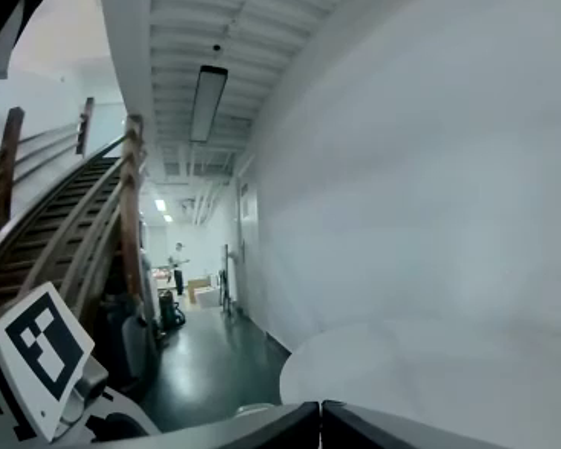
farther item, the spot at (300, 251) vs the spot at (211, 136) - the spot at (211, 136)
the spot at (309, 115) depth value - 1.58 m
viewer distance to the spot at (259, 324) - 2.60 m
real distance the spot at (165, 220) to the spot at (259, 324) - 2.75 m
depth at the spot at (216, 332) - 2.60 m
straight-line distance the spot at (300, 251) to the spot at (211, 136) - 2.11 m
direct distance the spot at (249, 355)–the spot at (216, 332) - 0.83 m
